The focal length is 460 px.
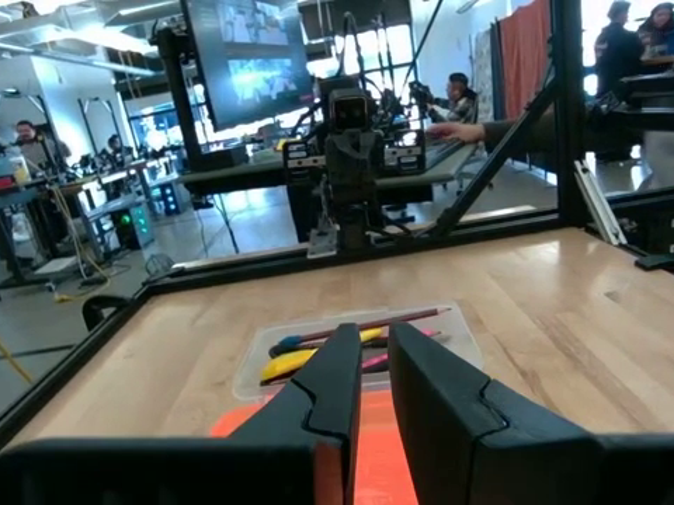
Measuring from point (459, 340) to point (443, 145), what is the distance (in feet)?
3.190

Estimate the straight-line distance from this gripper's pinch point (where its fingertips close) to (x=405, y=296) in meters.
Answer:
0.507

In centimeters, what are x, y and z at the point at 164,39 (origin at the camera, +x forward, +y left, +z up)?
(122.4, 46.8, 57.8)

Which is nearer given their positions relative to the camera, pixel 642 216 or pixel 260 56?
pixel 642 216

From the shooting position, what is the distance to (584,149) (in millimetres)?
725

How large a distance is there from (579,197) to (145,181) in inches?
183.39

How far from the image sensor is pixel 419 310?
0.554 meters

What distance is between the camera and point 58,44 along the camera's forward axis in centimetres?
458.9

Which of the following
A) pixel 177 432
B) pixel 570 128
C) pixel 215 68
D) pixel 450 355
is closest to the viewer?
pixel 450 355

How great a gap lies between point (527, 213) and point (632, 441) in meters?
0.836

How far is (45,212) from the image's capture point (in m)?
4.115

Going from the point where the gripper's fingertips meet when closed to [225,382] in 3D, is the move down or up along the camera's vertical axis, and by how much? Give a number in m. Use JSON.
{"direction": "down", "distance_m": 0.118}

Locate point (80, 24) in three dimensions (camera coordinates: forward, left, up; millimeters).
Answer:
(4526, 2595, 2309)

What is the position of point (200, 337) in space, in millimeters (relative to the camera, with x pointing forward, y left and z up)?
(595, 181, -112)

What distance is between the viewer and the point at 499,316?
51.5 centimetres

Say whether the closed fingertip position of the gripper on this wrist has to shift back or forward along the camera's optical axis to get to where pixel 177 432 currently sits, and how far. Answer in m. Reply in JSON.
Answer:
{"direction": "forward", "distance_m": 0.299}

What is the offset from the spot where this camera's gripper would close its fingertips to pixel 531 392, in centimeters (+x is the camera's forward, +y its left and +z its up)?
(27.2, -15.5, -9.7)

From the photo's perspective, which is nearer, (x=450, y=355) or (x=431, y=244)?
(x=450, y=355)

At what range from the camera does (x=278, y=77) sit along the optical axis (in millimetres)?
1538

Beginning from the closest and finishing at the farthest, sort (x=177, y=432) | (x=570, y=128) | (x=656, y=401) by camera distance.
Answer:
(x=656, y=401) < (x=177, y=432) < (x=570, y=128)

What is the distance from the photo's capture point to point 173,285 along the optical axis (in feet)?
2.599

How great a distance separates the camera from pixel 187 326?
639 mm

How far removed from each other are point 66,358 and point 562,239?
0.723 metres

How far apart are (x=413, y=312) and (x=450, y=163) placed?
717 mm

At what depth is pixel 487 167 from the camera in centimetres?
74.2

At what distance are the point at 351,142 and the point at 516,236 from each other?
0.357m

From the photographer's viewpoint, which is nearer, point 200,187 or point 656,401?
point 656,401
